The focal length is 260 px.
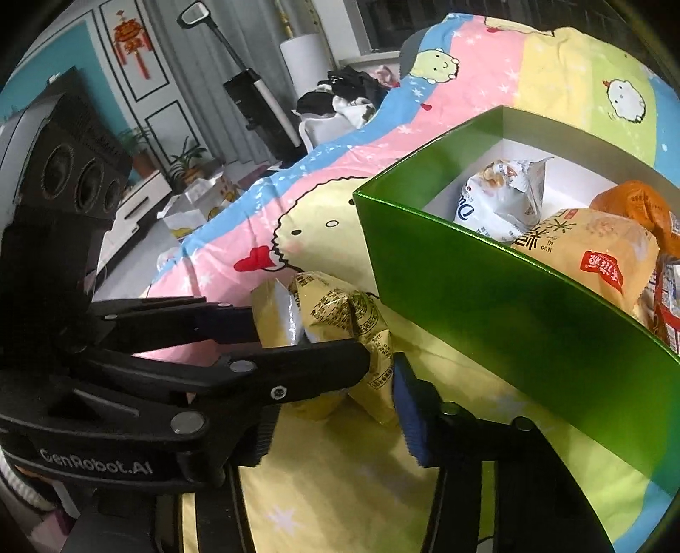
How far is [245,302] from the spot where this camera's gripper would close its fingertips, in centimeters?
7.4

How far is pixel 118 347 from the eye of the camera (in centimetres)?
8.5

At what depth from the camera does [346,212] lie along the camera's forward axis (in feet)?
0.653

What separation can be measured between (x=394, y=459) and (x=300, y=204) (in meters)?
0.205

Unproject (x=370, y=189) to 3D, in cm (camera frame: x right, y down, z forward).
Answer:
(1.3, -4.0, 9.7)

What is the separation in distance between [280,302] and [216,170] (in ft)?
7.249

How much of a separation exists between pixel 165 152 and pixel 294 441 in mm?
2243

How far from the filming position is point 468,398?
0.103 meters

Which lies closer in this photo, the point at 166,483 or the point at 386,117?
the point at 166,483

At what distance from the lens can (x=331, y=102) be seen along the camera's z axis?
411 mm

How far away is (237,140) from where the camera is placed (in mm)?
1536

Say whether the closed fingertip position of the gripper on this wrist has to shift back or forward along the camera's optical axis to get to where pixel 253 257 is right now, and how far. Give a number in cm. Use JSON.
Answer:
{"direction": "forward", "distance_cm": 5.7}

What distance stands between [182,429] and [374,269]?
0.105 meters

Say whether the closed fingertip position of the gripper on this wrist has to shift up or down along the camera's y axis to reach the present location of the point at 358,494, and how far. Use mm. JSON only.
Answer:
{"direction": "down", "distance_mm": 52}

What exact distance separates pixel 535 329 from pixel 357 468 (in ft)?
0.301

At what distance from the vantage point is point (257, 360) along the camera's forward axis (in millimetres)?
72

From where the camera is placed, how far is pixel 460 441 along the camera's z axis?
0.197 feet

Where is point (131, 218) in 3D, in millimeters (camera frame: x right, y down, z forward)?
(-1392, -494, 1320)

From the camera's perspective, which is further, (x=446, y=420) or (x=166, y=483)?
(x=446, y=420)

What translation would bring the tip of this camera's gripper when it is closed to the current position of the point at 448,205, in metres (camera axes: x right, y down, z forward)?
(0.069, -0.090, 0.019)

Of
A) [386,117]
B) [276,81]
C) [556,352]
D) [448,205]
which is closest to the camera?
[556,352]

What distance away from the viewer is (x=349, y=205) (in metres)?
0.204

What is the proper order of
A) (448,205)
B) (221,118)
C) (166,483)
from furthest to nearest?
(221,118) → (448,205) → (166,483)

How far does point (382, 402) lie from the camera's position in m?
0.101

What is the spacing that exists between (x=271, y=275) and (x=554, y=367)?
6.39 inches

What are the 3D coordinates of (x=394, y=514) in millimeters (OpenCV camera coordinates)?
(24, 94, 79)

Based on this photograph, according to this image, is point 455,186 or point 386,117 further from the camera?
point 386,117
